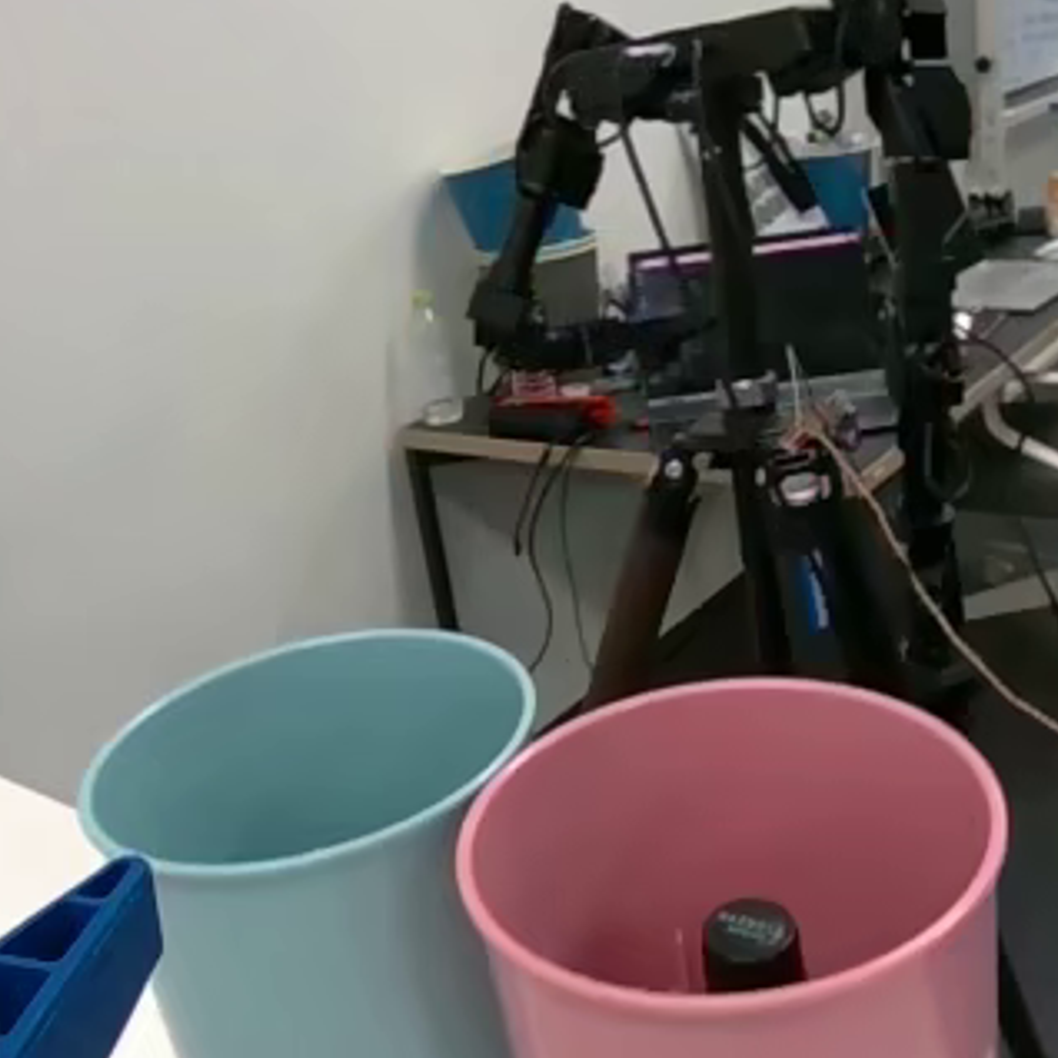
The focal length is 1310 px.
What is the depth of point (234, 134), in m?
1.751
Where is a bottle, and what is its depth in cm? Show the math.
Location: (430, 374)
Opposite edges: (412, 309), (443, 425)
Span in the image = sqrt((443 - 412)^2 + (425 - 309)^2) = 120 px
Physical span ≈ 18.8 cm
Distance from the camera = focal length * physical span / span in the image = 1310 * 18.8 / 120 = 205.2 cm
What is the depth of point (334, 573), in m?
1.999
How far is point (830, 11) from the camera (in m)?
0.832
